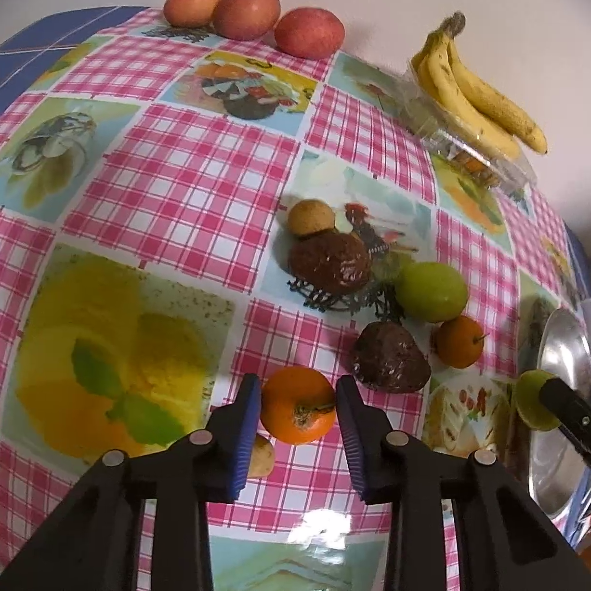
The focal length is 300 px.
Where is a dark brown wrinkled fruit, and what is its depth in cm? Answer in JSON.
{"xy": [387, 361], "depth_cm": 13.9}
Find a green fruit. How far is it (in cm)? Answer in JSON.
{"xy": [433, 292], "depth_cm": 16.0}
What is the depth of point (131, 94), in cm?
16.7
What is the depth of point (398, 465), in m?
0.07
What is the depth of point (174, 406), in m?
0.13
